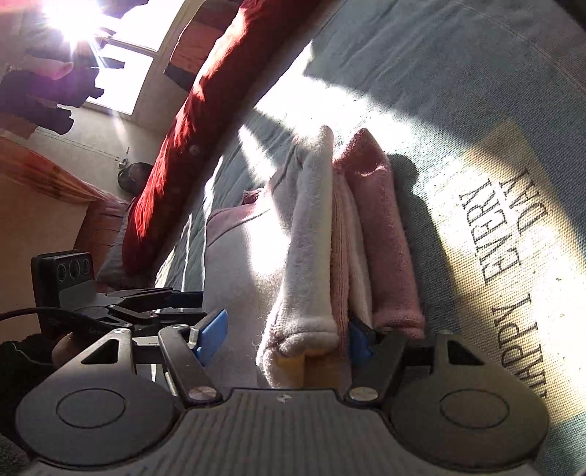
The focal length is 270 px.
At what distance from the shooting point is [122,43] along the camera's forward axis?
155.1 cm

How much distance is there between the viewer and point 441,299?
132mm

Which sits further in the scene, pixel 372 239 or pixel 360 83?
pixel 360 83

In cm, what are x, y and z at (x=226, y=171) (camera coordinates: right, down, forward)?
(-12.3, -16.7, 54.9)

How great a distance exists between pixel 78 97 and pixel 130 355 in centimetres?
245.7

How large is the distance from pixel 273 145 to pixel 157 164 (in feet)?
3.207

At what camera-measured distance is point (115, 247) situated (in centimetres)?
150.5

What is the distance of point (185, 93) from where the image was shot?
2096mm

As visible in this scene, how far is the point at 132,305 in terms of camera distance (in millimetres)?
265

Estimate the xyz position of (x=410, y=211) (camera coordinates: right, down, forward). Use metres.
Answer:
(0.082, -0.026, 0.163)

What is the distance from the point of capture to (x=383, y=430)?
44 mm

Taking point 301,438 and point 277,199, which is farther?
point 277,199

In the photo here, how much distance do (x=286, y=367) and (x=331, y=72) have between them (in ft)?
1.119

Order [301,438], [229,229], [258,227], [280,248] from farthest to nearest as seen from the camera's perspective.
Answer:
[229,229] > [258,227] > [280,248] > [301,438]

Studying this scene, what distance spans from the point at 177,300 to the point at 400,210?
0.803 feet

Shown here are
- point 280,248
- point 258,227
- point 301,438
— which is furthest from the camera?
point 258,227

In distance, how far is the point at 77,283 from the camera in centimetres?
23.7

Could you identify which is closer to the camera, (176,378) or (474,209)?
(176,378)

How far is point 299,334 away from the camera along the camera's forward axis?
118mm

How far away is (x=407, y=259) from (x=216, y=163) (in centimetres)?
61.5

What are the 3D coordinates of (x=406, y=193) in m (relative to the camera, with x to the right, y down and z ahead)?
(0.082, -0.039, 0.169)

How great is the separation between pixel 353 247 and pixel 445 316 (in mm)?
69

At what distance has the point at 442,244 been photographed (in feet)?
0.456
